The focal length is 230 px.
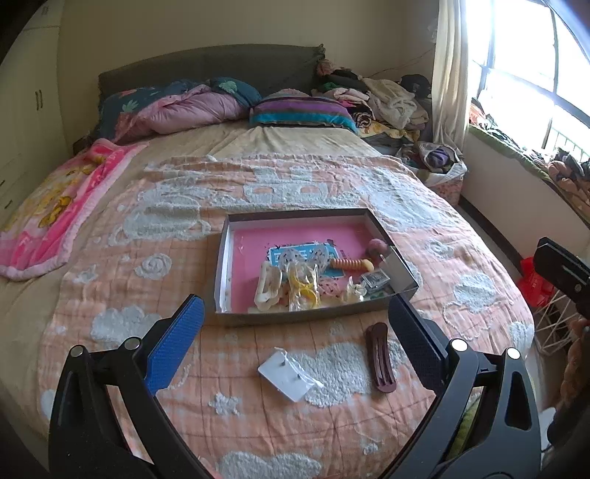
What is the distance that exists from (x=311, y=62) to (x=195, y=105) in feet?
4.073

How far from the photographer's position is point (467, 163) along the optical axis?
55.27 inches

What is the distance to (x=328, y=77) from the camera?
1559 mm

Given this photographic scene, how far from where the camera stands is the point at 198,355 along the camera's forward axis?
251 millimetres

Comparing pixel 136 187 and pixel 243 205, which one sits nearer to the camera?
pixel 243 205

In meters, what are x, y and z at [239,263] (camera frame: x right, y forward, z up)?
(-0.096, 0.387, -0.049)

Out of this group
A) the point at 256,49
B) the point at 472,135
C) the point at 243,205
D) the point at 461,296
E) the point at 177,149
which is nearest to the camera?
the point at 461,296

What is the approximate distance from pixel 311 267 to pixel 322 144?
2.481 feet

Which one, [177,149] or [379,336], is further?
[177,149]

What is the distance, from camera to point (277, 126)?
45.34 inches

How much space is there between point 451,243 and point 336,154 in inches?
22.44

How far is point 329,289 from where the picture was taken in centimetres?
33.5

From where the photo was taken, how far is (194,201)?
527mm

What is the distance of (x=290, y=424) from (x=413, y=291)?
0.261m

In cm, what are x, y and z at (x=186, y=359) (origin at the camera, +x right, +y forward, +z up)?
(-14.3, 24.2, -16.5)

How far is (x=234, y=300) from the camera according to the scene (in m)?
0.328

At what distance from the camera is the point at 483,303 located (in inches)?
12.96

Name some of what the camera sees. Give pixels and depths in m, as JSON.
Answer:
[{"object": "pink-lined box", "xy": [221, 280], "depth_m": 0.331}, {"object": "quilt", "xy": [332, 424], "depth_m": 0.197}]
